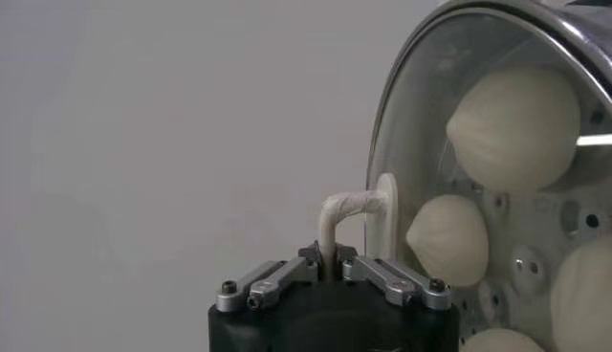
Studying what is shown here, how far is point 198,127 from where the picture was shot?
445 millimetres

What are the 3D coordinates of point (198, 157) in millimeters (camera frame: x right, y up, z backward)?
(-156, 28, -449)

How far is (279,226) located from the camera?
47.0cm

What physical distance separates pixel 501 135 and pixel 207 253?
40.7 cm

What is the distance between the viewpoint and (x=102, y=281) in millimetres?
451

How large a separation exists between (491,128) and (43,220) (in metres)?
0.54

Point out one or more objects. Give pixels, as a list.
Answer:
- clear glass cover (421, 135)

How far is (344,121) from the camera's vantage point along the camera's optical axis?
46.3 cm

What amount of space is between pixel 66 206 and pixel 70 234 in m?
0.04

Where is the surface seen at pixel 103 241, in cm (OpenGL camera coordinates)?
(-29.2, -9.2, -44.6)

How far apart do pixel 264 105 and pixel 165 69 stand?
14.4cm

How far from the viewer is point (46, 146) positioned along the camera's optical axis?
426 millimetres

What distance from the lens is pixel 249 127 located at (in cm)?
45.2

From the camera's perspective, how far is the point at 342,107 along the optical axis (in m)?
0.46

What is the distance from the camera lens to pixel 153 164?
1.455ft
